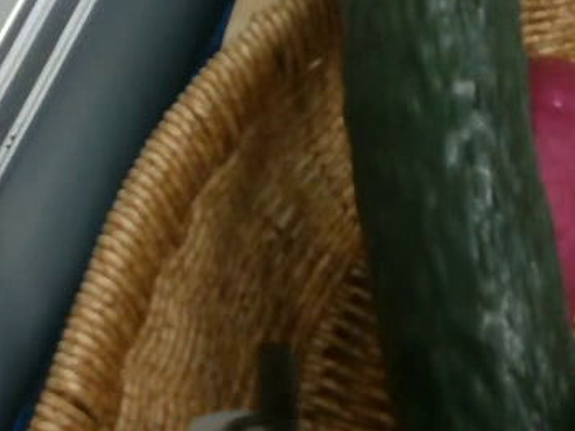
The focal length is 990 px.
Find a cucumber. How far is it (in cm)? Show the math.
Pixel: (475, 324)
Edge pixels: (357, 197), (537, 167)
Size in the image = √((537 − 357)² + (197 − 167)²) = 182 px
Physical size ≈ 3.6 cm
Depth = focal length × physical size / size in the image = 990 × 3.6 / 182 = 19.6 cm
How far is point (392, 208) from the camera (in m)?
0.195
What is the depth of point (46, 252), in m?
0.552
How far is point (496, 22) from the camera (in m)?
0.200
